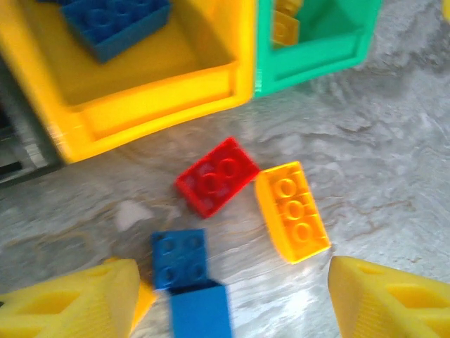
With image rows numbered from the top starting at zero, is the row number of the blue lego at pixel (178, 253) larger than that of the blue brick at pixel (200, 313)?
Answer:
no
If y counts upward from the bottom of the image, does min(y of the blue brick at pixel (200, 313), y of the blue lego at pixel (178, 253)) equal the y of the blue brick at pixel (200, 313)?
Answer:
yes
